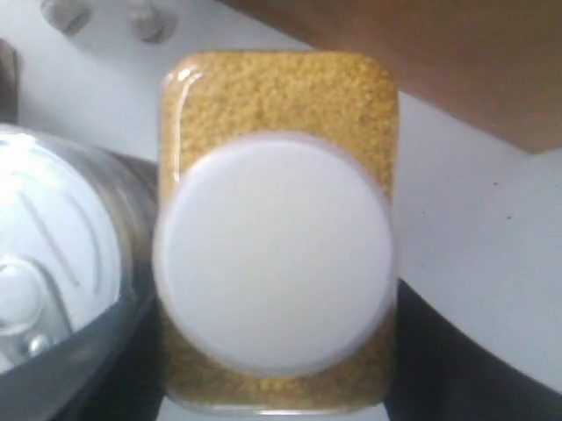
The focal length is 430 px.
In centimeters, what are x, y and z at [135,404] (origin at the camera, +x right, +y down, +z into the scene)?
(-2.9, 4.2, 8.7)

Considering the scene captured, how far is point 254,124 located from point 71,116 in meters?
0.185

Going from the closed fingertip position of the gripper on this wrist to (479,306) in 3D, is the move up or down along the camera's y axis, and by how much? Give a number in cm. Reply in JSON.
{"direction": "down", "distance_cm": 2.6}

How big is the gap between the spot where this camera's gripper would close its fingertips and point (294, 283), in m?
0.050

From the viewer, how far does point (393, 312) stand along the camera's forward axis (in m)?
0.093

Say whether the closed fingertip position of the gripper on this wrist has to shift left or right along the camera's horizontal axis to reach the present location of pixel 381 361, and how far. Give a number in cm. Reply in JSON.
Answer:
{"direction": "right", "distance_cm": 2.2}

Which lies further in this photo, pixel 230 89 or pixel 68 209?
pixel 68 209

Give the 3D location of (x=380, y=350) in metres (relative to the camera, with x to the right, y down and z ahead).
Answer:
(0.021, 0.033, 0.090)

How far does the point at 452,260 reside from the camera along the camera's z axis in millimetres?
222

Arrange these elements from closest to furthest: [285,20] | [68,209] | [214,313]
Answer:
[214,313] < [68,209] < [285,20]

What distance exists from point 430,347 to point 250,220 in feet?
0.143

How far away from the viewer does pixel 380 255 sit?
0.243 ft

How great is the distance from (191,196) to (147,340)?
0.122 ft

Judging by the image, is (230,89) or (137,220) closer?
(230,89)

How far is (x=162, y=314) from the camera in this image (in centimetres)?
9.2

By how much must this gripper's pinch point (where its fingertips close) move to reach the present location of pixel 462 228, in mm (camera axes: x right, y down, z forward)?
(94, -13, 102)

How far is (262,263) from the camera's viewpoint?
7.3cm

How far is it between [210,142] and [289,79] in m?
0.020

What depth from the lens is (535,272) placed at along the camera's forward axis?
0.219m

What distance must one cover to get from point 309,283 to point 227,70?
45 mm

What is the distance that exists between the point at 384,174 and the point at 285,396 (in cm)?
5.0

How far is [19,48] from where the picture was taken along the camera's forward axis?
23.9 centimetres

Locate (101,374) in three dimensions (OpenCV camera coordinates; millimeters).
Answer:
(-28, 29, 69)

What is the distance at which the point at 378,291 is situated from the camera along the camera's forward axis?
0.074 meters

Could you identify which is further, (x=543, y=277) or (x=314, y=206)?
(x=543, y=277)

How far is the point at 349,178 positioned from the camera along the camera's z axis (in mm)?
75

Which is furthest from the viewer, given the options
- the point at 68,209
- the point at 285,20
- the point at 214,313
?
the point at 285,20
